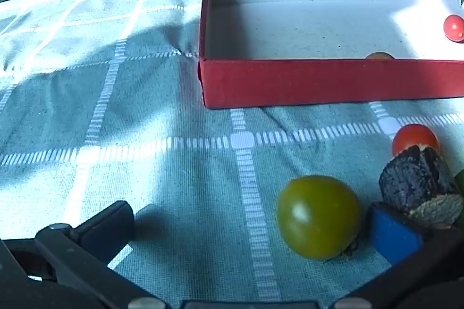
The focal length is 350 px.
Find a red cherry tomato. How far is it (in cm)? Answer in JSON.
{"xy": [410, 133], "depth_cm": 16.8}
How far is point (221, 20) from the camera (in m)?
0.320
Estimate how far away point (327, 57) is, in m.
0.262
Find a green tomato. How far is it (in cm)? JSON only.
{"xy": [319, 214], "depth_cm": 12.5}
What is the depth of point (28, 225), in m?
0.145
